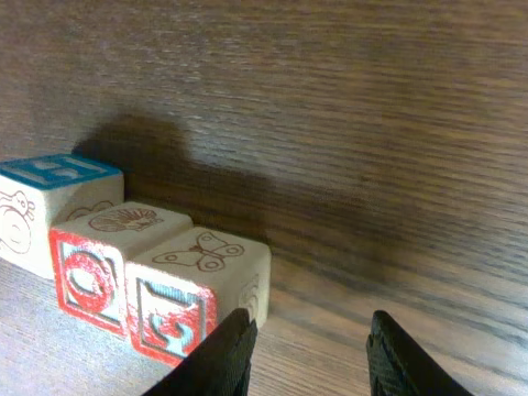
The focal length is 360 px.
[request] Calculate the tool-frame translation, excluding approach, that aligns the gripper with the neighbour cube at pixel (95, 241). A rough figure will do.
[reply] 0.06 meters to the left; 0.02 meters up
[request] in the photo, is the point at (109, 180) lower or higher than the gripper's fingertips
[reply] higher
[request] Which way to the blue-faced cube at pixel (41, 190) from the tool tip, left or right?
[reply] left
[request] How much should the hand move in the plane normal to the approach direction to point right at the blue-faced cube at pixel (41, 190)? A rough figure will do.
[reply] 0.08 meters to the left; 0.03 meters up
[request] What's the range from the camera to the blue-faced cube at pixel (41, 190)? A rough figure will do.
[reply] about 0.10 meters
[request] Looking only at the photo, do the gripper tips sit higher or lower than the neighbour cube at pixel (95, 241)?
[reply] lower
